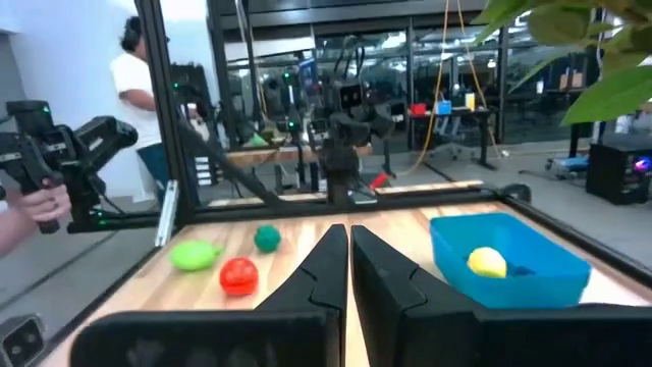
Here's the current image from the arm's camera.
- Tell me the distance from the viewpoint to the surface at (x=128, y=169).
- Approximately 387.9 centimeters.
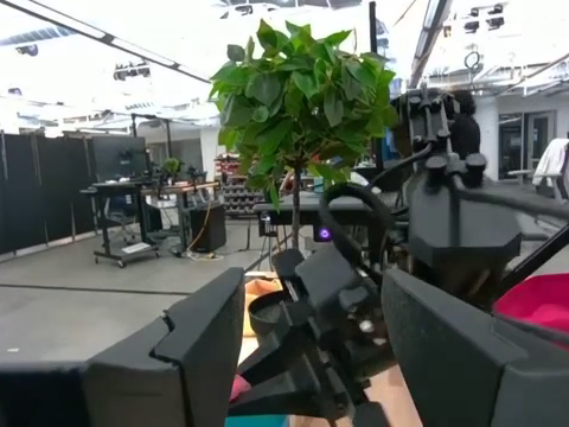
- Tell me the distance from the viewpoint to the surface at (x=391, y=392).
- Approximately 48.3 centimeters.
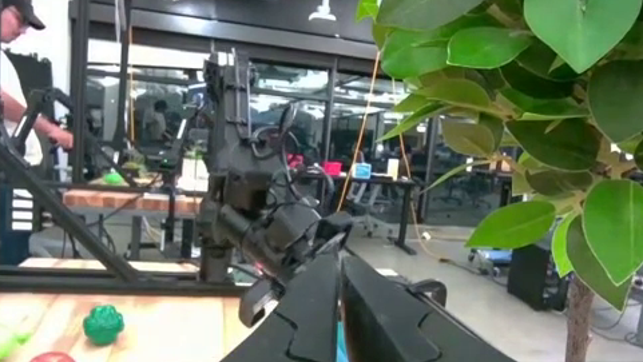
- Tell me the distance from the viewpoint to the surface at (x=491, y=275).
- Approximately 414.2 centimeters.
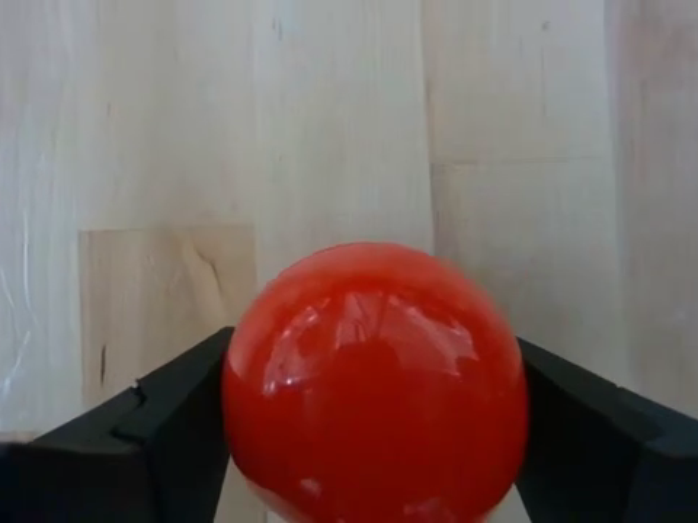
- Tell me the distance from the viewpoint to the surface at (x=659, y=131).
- Approximately 13.8 centimeters.
